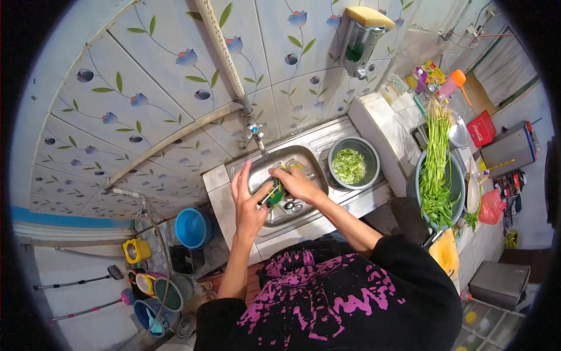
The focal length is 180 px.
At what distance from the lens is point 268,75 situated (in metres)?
0.417

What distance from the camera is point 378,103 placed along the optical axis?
685mm

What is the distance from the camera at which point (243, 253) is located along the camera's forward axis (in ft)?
1.310

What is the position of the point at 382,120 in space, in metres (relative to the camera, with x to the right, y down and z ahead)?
(0.424, -0.270, 0.668)

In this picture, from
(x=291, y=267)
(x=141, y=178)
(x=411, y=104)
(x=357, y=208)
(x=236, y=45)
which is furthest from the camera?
(x=411, y=104)

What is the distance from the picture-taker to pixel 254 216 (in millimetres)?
404

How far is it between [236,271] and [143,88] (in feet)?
1.561

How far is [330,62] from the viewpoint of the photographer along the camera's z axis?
44.6 centimetres

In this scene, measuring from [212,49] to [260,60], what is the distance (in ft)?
0.439

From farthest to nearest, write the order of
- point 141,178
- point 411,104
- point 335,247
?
1. point 411,104
2. point 141,178
3. point 335,247

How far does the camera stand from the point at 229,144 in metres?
0.696

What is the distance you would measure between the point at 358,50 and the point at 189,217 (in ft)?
4.971

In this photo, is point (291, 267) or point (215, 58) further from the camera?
point (291, 267)

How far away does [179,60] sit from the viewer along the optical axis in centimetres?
25.1

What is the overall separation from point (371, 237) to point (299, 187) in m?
0.199

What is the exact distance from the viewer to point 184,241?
49.49 inches

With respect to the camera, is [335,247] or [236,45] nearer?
[236,45]

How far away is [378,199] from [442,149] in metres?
0.393

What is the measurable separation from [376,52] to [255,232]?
0.679 metres

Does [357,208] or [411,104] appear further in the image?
[411,104]

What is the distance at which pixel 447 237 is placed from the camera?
53.6cm

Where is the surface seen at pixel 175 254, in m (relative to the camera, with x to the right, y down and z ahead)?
(-0.941, 0.614, 1.242)

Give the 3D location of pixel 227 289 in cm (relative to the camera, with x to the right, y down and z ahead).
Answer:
(-14.6, 27.0, 37.7)
